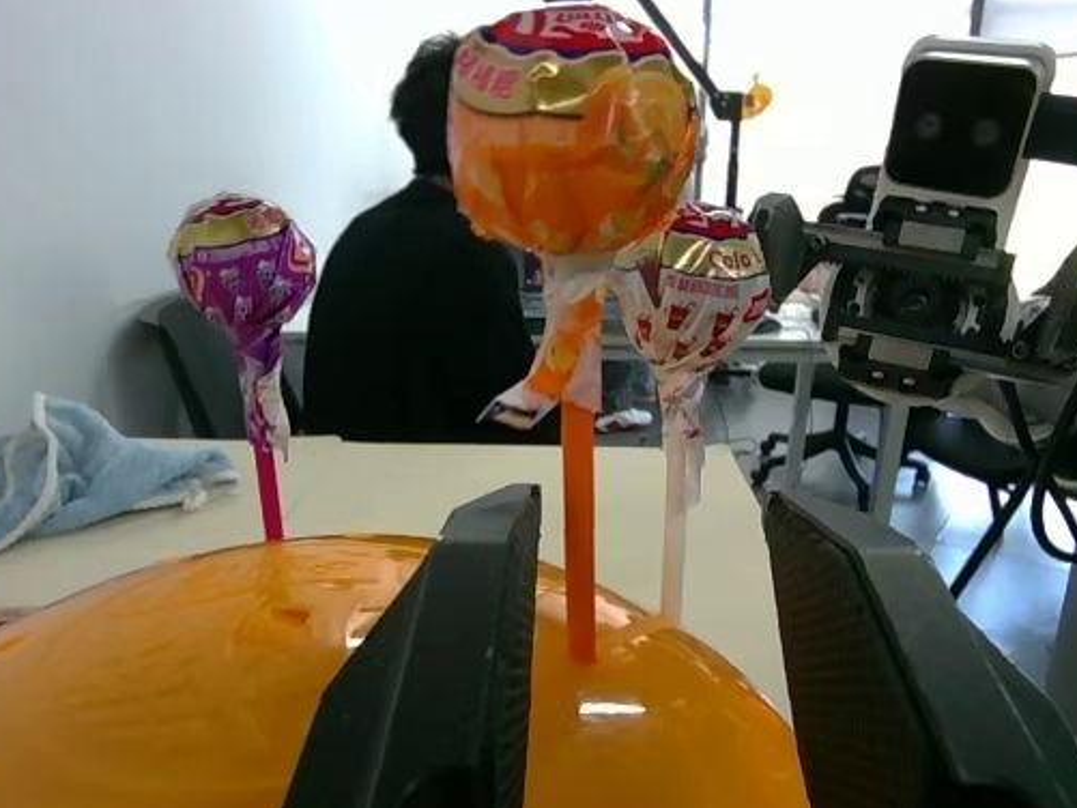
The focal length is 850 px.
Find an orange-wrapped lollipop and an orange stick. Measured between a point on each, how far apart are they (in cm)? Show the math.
Orange-wrapped lollipop: at (575, 106), depth ≈ 10.6 cm
Orange stick: at (579, 422), depth ≈ 13.5 cm
Difference across the image ≈ 3.8 cm
Depth difference = 13.5 - 10.6 = 2.9 cm
Straight-line distance = sqrt(difference across the image^2 + depth difference^2) = sqrt(3.8^2 + 2.9^2) = 4.8 cm
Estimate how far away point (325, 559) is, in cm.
13.8
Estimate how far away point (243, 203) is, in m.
0.181
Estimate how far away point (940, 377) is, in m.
0.305
